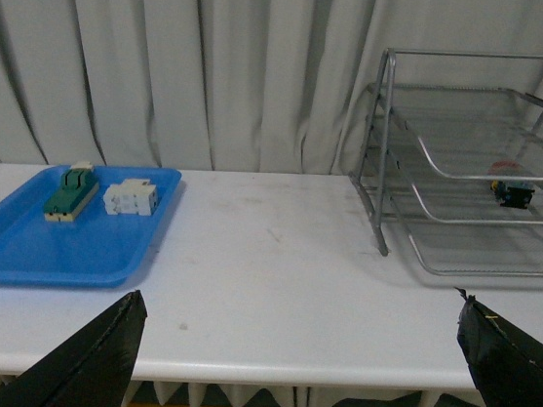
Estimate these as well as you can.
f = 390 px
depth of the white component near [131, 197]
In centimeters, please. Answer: approx. 62.3 centimeters
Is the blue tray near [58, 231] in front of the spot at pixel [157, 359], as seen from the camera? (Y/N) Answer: N
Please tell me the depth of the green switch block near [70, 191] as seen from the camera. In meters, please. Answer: approx. 0.635 meters
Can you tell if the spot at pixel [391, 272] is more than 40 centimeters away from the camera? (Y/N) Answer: Y
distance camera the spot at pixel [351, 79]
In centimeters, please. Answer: approx. 69.4 centimeters
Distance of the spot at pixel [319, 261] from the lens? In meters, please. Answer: approx. 0.550 meters
